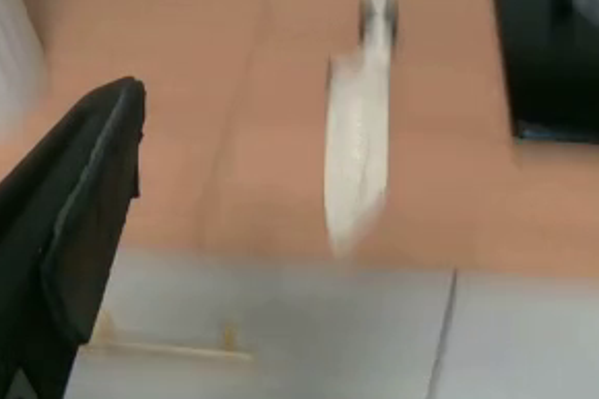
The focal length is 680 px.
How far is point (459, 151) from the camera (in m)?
0.461
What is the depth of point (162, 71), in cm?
50.5
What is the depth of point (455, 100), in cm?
49.8
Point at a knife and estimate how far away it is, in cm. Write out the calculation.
Position in the image: (358, 131)
Edge pixels: (328, 112), (390, 116)
Apparent size = √((390 − 328)² + (116 − 112)²) = 62 px
Actual size ≈ 4.3 cm
Distance = focal length × actual size ÷ apparent size = 680 × 4.3 ÷ 62 = 47.2 cm
